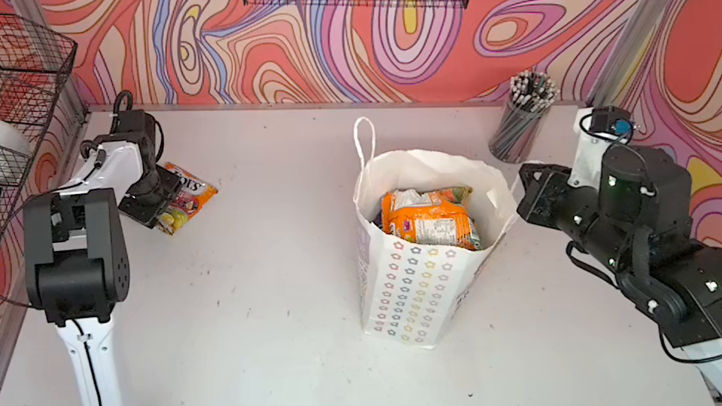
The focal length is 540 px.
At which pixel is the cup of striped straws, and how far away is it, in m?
(533, 93), 1.016 m
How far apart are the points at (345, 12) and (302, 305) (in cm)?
58.4
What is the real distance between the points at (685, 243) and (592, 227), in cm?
7.8
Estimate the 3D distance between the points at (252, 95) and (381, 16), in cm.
34.7
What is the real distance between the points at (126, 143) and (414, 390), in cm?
57.5
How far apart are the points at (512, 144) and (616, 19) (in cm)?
33.9
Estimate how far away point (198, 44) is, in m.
1.16
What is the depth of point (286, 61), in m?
1.19
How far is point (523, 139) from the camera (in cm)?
109.6
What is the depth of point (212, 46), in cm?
116.1
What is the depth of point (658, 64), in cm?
107.2
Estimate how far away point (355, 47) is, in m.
1.17
